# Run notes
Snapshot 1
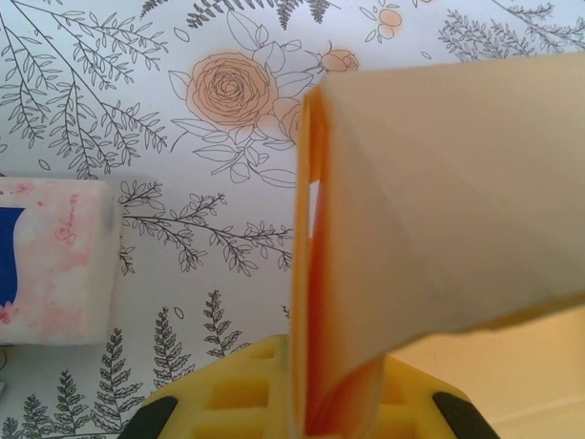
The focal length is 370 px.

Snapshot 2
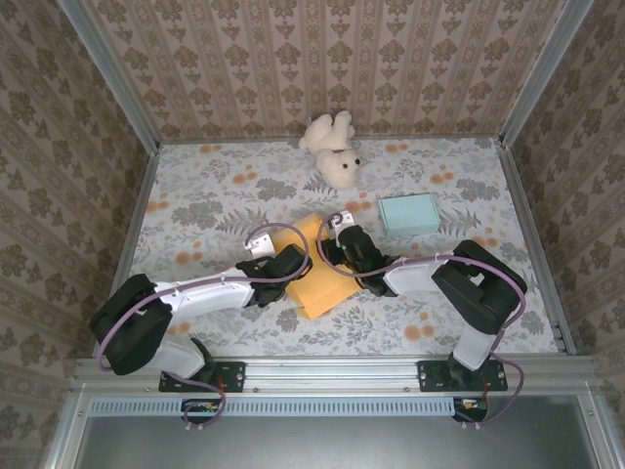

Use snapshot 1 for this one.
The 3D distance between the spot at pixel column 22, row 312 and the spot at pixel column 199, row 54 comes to 0.128 m.
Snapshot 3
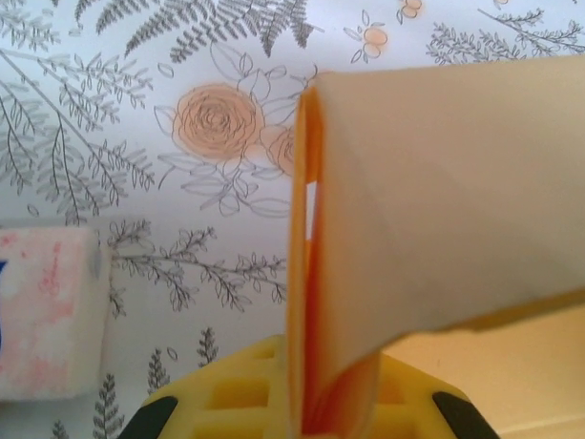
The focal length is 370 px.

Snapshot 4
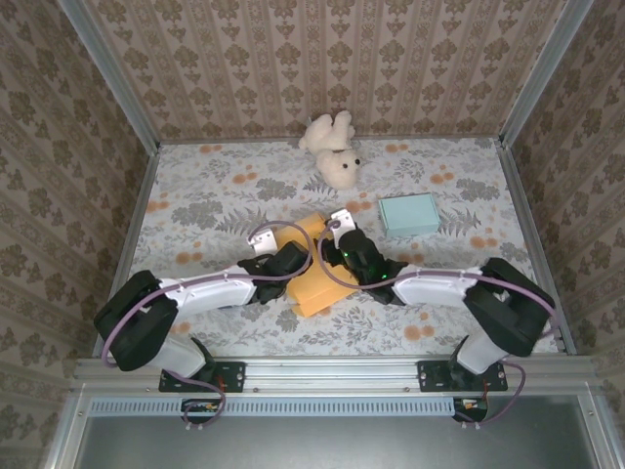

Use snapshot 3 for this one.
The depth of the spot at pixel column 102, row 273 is 0.135 m.
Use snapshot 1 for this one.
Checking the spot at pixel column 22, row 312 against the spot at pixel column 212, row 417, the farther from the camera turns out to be the spot at pixel column 22, row 312.
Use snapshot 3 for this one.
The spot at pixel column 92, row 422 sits 0.130 m from the camera.
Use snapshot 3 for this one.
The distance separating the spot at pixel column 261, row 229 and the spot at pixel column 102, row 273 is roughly 0.062 m.
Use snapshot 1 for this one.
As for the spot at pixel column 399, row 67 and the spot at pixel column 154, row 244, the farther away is the spot at pixel column 399, row 67.
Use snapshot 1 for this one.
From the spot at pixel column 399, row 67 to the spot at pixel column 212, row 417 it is 0.187 m.
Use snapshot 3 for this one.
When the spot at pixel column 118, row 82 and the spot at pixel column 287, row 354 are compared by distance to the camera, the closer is the spot at pixel column 287, row 354.
